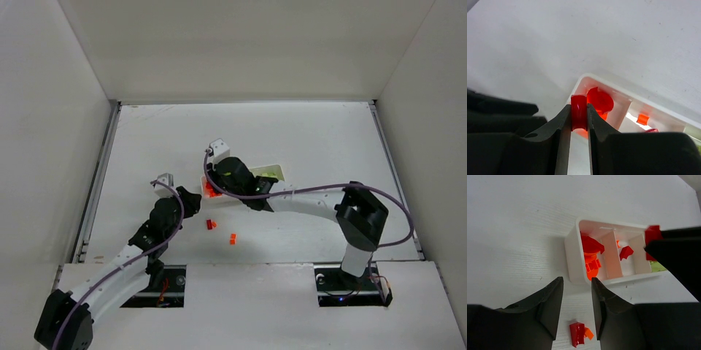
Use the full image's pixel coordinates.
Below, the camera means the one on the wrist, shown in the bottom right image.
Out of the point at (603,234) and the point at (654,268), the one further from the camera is the point at (654,268).
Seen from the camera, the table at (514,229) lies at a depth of 0.20 metres.
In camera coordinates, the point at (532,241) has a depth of 0.21 metres.
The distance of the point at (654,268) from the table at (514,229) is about 0.28 metres.
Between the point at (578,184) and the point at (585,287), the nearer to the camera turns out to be the point at (585,287).
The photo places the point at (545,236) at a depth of 0.23 metres.
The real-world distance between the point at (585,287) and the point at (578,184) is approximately 0.21 metres.
